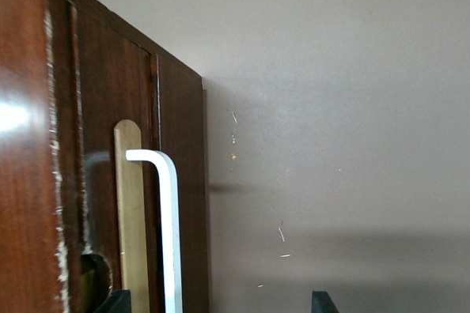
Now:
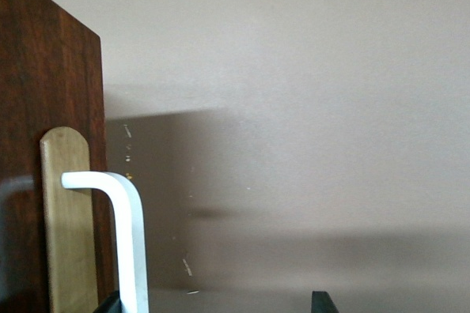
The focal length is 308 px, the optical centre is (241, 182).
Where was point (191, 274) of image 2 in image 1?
[284, 240]
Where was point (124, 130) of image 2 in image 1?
[232, 117]
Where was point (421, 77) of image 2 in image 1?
out of view
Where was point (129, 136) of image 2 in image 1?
[235, 121]
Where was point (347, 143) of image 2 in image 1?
[431, 134]
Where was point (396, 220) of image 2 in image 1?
out of view
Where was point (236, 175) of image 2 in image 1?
[329, 158]
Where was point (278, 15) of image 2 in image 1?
[375, 20]
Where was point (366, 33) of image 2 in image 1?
[456, 37]
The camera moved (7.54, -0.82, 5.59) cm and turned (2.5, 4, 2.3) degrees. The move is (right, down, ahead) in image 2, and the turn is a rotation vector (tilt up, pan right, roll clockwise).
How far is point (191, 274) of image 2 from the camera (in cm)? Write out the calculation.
Match in image 1: (284, 240)
Lens distortion: small
Without the rotation = (284, 240) rotated by (-2.5, -4, -2.3) degrees = (265, 252)
Parallax in x = 265 - 191 = 74 px
Pixels from centre = 265 - 241 = 24 px
Depth = (focal length * move right - pixels from centre * move ahead) / parallax = (308 * 7.54 - 24 * 5.59) / 74 = (2322.32 - 134.16) / 74 = 2188.16 / 74 = 29.6 cm
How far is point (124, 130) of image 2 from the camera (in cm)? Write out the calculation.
Match in image 1: (232, 117)
Lens distortion: small
Without the rotation = (232, 117) rotated by (-2.5, -4, -2.3) degrees = (208, 131)
Parallax in x = 208 - 124 = 84 px
Pixels from centre = 208 - 241 = -33 px
Depth = (focal length * move right - pixels from centre * move ahead) / parallax = (308 * 7.54 - (-33) * 5.59) / 84 = (2322.32 - (-184.47)) / 84 = 2506.79 / 84 = 29.8 cm
